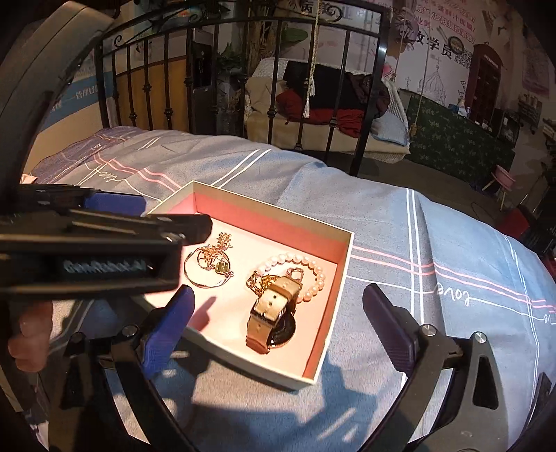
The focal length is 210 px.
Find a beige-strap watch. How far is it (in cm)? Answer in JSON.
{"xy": [278, 298], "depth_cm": 13.3}
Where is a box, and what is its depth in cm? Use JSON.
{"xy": [263, 231], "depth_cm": 24.8}
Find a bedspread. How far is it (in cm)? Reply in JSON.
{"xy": [431, 255], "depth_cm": 23.7}
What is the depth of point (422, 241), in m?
0.263
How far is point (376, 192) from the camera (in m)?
0.347
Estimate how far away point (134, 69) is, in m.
0.602
